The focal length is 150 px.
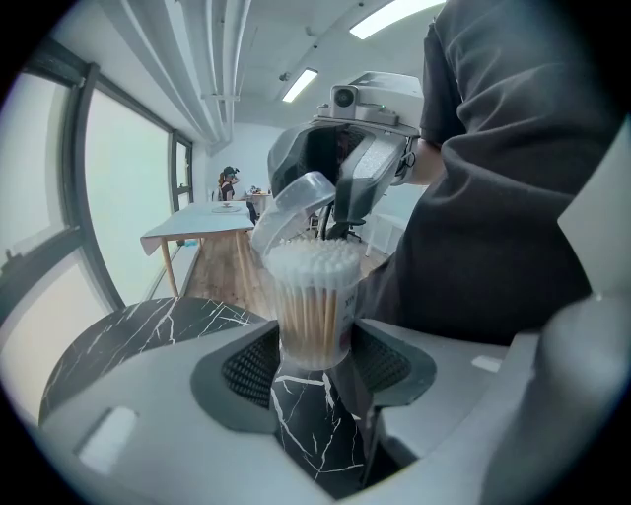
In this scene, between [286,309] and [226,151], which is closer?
[286,309]

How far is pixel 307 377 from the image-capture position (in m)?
0.261

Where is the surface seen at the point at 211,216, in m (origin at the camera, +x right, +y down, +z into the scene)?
(-0.900, -0.280, 1.136)

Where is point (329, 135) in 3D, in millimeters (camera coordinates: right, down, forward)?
(14, -99, 112)

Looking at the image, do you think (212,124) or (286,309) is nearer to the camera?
(286,309)

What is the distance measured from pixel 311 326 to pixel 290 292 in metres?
0.022

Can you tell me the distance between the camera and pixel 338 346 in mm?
78

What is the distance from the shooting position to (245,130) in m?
2.898

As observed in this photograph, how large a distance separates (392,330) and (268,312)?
55.21 inches

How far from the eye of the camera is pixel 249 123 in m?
2.879

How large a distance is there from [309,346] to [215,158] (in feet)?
13.861

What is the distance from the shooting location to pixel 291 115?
3.229m

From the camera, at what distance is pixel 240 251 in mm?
1097

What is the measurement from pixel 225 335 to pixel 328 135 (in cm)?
16.1

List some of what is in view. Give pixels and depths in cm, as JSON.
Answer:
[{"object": "cotton swab container", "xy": [313, 315], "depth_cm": 6.8}]

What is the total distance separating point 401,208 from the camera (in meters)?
2.464

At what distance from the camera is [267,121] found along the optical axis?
119.96 inches

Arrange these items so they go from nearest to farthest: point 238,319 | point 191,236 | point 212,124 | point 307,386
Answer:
point 307,386, point 238,319, point 191,236, point 212,124
